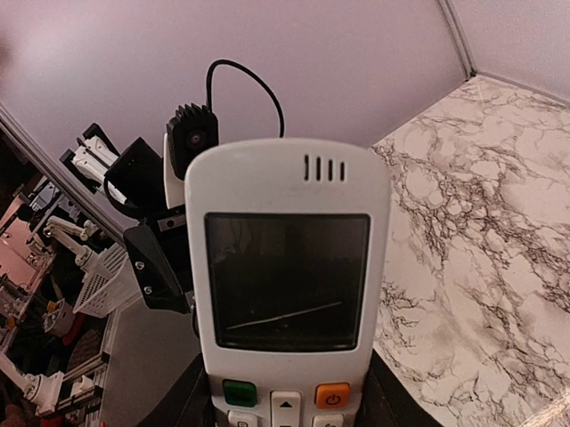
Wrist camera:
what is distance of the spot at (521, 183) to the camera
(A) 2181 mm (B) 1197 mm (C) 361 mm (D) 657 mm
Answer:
C
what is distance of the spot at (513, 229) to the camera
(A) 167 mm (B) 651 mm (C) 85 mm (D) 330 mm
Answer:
D
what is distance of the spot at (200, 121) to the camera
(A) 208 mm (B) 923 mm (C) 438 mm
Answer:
A
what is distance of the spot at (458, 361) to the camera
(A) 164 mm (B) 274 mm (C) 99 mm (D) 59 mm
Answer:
B
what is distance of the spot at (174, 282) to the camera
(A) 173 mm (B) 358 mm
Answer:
A
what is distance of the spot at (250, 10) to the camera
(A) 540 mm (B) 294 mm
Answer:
A
